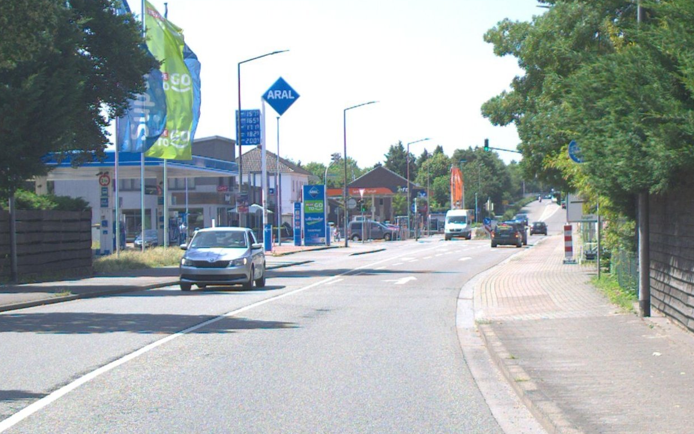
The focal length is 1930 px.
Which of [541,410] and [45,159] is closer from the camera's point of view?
[541,410]

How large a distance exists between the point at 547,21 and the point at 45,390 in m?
37.1

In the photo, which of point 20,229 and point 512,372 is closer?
point 512,372

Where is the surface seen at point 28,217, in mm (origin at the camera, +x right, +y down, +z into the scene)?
(-8040, 12, 48562)

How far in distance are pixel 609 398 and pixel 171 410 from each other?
357 cm

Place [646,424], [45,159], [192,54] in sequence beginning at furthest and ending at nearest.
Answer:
[192,54] → [45,159] → [646,424]

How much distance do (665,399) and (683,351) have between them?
18.2ft

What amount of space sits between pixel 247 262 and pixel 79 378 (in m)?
26.1

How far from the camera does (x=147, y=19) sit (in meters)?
63.7

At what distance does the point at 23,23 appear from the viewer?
30.5 metres

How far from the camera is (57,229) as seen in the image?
5164cm

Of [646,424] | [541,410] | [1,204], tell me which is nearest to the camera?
[646,424]

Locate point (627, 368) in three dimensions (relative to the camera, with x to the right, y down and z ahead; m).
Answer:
(2.76, 1.48, 19.03)

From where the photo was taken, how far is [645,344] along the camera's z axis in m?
22.5

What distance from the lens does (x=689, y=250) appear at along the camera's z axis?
25.9 m

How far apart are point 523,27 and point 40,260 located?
14.4 m

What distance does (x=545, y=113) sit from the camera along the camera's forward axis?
49434 mm

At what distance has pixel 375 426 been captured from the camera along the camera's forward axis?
14394 mm

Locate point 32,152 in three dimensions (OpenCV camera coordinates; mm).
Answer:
(-7014, -1430, 43040)

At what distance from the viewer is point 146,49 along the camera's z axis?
191 ft

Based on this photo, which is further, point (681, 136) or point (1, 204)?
point (1, 204)

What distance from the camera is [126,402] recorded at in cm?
1587

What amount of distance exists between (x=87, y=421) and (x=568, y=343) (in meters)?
10.0
